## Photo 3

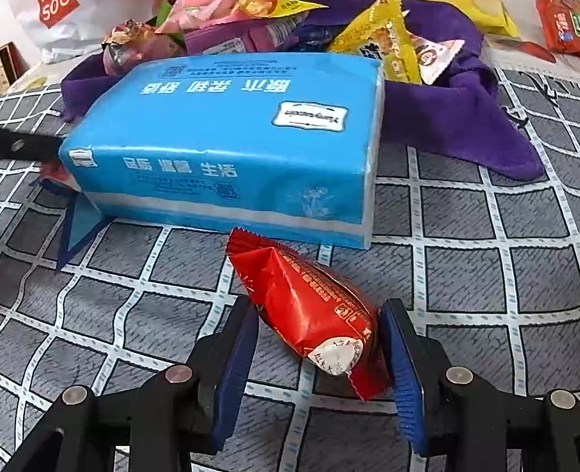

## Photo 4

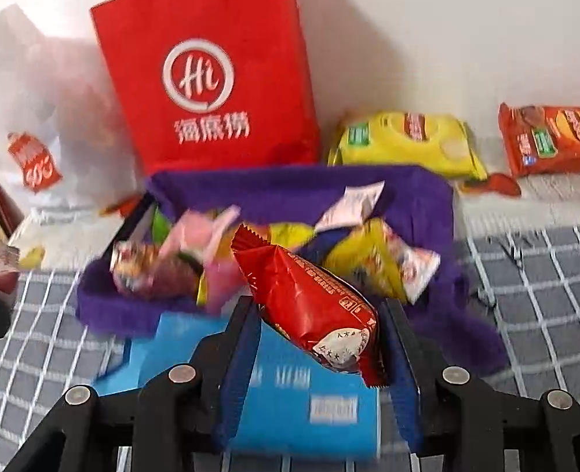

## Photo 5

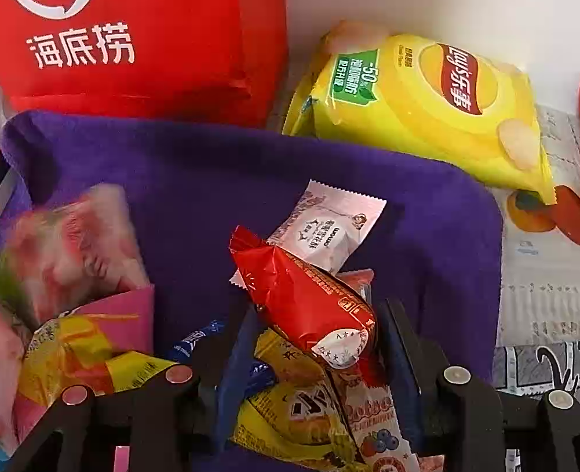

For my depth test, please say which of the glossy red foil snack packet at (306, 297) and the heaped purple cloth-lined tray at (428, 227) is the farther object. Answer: It's the heaped purple cloth-lined tray.
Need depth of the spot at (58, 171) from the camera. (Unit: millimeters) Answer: 226 mm, roughly.
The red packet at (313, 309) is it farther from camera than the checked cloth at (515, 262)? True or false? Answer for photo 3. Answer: False
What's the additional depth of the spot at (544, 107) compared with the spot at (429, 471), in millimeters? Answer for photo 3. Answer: Looks like 112 mm.
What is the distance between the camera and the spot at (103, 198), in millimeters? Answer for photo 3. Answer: Depth: 176 mm.
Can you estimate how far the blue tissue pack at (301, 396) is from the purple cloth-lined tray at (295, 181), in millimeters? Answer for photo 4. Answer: About 266 mm, straight-line.
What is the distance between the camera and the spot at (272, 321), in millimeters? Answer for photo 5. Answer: Depth: 112 mm.
